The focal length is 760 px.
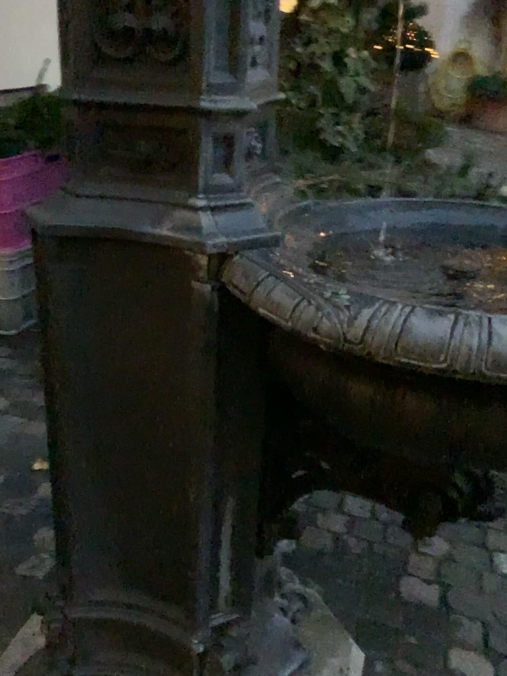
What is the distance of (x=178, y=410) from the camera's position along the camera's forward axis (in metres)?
1.08

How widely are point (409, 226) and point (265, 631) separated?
0.81m

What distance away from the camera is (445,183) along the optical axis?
2.50 m

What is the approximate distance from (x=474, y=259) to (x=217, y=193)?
405 mm

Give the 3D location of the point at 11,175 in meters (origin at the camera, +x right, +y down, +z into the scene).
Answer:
(-0.94, -0.63, 2.96)

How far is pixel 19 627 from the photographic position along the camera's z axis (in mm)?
1560

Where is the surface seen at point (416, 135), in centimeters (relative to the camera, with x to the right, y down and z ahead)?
(58, -72, 280)

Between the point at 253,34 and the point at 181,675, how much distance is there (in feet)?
3.30

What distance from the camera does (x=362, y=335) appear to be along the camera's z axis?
80cm

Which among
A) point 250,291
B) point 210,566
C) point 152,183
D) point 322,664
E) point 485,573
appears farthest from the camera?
point 485,573

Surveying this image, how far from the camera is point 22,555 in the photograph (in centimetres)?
191

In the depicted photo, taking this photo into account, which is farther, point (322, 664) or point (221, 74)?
point (322, 664)

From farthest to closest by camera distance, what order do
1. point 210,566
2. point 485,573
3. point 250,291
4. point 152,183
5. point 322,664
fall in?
point 485,573 → point 322,664 → point 210,566 → point 152,183 → point 250,291

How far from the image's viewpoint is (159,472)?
114cm

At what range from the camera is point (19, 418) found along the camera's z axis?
2500 millimetres

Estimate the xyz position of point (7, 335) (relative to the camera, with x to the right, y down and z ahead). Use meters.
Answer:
(-0.99, -0.01, 3.05)

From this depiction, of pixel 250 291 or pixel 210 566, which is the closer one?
pixel 250 291

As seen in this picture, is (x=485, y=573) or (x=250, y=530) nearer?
(x=250, y=530)

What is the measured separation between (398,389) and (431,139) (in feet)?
6.99

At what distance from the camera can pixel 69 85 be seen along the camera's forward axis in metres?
0.99

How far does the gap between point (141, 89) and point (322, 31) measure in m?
1.85

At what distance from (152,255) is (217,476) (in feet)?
1.10

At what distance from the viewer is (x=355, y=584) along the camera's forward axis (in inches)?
76.2
